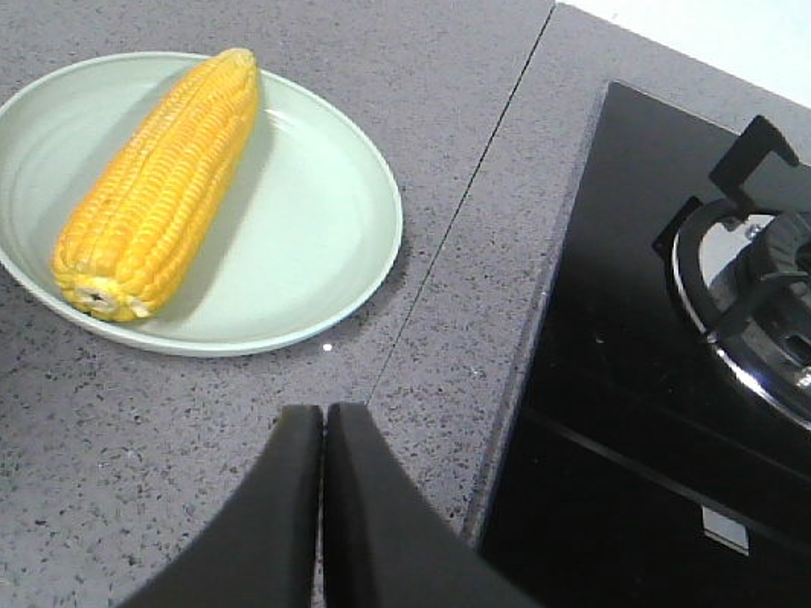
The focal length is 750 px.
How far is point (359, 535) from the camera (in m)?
0.080
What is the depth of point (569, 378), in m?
0.346
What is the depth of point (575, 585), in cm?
28.0
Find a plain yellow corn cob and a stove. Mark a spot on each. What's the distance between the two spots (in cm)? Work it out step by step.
Plain yellow corn cob: at (130, 241), depth ≈ 29.5 cm
Stove: at (651, 512), depth ≈ 31.0 cm
Difference across the image ≈ 23.7 cm
Depth difference = 31.0 − 29.5 = 1.5 cm
Straight-line distance = √(difference across the image² + depth difference²) = √(23.7² + 1.5²) = 23.7 cm
